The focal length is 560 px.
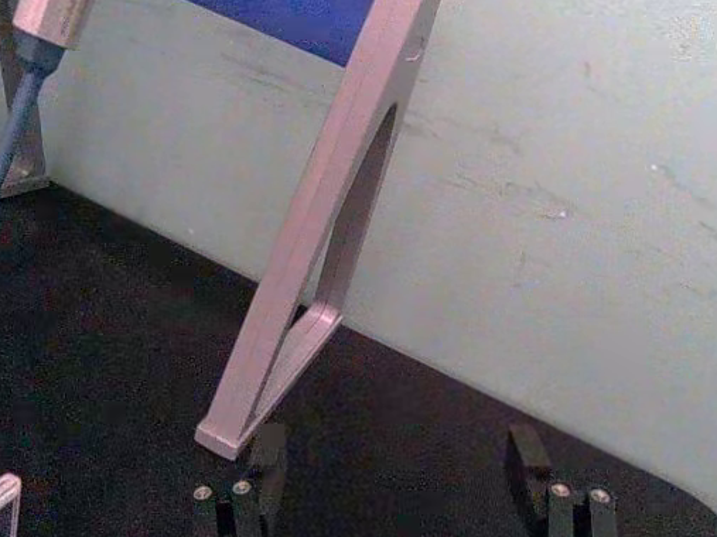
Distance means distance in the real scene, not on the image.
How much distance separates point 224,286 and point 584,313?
27.7cm

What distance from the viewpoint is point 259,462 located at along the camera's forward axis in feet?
0.48

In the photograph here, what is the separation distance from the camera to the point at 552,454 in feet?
1.32

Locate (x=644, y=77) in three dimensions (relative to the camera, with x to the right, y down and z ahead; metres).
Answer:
(0.178, -0.120, 0.340)

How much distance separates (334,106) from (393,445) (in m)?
0.21

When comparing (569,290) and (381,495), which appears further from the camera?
(569,290)

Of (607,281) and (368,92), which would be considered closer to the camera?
(368,92)

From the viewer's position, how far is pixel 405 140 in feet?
1.31

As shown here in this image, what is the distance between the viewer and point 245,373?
0.971 ft

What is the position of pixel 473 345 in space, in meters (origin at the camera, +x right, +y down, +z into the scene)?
(0.091, 0.061, 0.438)

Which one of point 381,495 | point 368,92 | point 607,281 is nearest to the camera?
point 368,92

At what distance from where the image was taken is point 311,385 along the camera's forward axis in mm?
380

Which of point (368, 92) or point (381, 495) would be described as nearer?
point (368, 92)

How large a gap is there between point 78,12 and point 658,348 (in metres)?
0.42

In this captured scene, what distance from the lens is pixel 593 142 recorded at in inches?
14.26

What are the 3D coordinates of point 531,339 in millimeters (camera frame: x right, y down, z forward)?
(132, 55, 422)

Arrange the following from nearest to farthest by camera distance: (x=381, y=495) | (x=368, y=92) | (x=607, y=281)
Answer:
(x=368, y=92), (x=381, y=495), (x=607, y=281)

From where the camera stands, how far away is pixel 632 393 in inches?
16.21

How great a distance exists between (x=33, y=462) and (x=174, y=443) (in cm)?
6.6

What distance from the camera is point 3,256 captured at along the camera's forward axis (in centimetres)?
38.5

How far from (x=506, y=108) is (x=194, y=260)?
0.897ft

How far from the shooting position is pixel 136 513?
26.2cm

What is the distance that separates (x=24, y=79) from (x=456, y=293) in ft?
1.00
